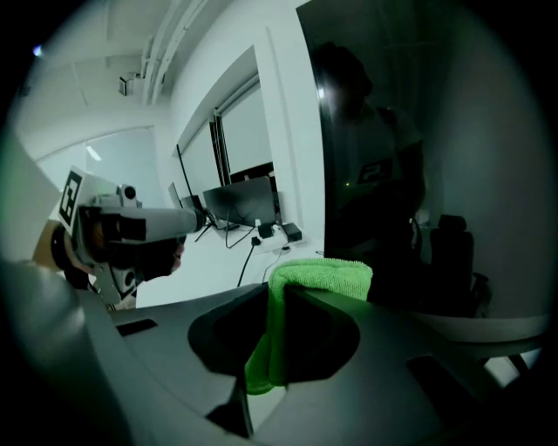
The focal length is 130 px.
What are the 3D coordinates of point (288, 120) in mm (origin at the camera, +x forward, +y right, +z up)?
(475, 38, 419)

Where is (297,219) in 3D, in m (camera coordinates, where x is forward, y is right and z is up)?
(0.596, 0.085, 0.004)

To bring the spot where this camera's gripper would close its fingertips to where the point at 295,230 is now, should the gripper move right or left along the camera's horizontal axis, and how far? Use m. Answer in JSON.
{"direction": "right", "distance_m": 0.060}

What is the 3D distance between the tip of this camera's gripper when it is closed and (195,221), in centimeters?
8.5

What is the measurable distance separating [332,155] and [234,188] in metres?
0.682

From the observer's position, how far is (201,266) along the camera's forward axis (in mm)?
425

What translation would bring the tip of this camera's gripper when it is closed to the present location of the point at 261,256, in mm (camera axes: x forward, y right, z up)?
(326, -50, -67)

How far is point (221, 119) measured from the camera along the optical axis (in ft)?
3.191

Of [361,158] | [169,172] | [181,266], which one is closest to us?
[361,158]

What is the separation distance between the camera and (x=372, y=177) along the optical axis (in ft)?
0.233

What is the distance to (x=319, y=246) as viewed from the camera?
0.443 m

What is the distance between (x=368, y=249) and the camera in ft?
0.266

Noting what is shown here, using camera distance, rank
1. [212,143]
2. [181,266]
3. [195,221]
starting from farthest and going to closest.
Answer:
[212,143], [181,266], [195,221]

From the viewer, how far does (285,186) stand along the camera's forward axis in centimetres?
57.2

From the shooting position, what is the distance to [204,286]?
1.086ft

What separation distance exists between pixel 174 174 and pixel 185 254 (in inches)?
81.49

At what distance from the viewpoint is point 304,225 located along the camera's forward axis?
0.612 m

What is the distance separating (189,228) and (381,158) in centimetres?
15.1

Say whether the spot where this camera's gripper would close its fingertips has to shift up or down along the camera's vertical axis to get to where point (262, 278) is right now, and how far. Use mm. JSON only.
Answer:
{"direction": "down", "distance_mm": 101}

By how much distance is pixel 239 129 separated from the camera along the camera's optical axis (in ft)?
2.935

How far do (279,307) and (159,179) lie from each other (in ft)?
8.618

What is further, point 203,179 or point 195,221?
point 203,179

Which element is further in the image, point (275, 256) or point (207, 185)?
point (207, 185)

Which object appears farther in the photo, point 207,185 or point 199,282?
point 207,185

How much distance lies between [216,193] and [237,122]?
1.974ft

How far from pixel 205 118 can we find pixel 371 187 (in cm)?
159.9

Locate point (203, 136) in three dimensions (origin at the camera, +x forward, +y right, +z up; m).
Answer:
(1.175, -0.815, 0.915)
